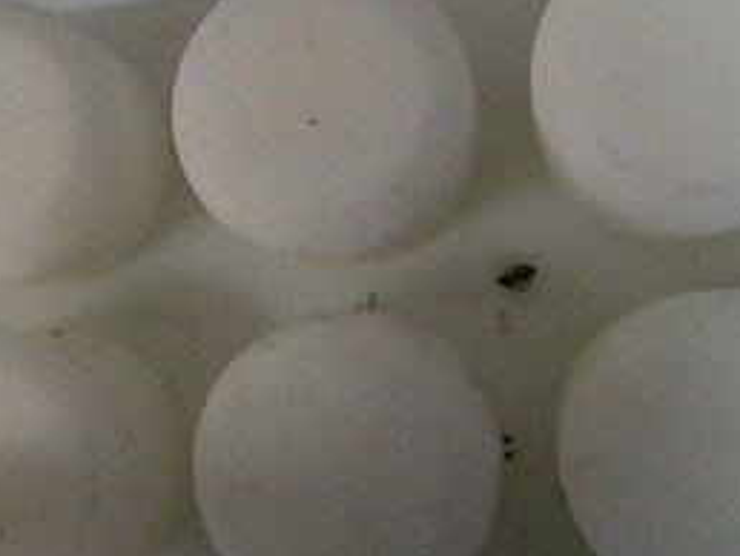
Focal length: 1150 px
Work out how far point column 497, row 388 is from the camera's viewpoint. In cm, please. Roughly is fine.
approximately 11 centimeters
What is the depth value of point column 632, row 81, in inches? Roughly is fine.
approximately 4 inches
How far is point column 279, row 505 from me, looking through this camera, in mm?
approximately 94 millimeters
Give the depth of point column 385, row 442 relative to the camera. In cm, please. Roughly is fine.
approximately 9 centimeters
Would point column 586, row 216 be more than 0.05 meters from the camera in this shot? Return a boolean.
true
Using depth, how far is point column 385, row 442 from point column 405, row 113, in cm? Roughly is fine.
approximately 3 centimeters
